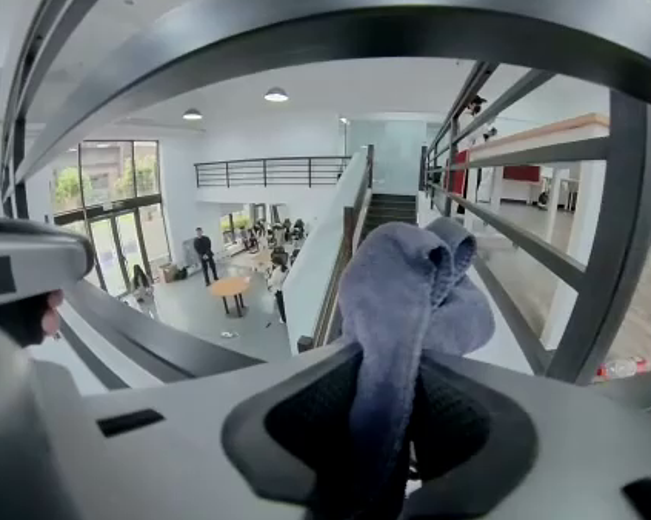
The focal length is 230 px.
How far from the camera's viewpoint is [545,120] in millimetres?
3525

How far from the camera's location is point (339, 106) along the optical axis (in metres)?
5.69

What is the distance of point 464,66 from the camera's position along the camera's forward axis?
12.925 ft

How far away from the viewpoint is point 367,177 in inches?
225.40

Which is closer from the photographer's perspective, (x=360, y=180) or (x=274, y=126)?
(x=360, y=180)

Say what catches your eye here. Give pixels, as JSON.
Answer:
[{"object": "cloth", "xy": [410, 294]}]

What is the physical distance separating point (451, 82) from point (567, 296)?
639.1cm

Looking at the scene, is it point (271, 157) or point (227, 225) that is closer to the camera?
point (271, 157)

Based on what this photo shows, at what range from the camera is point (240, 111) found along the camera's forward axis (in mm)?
6638

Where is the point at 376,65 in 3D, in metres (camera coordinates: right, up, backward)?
(1.092, 5.071, -4.775)

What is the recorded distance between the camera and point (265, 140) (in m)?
6.85

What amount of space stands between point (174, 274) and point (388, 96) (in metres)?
8.74

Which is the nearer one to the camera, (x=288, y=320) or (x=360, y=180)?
(x=288, y=320)

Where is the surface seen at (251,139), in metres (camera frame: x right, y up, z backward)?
(-2.512, 3.794, -6.994)

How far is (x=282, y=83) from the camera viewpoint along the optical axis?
19.007 feet

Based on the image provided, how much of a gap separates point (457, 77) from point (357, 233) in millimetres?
4756

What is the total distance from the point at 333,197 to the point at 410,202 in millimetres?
2609

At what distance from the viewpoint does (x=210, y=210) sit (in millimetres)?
9032
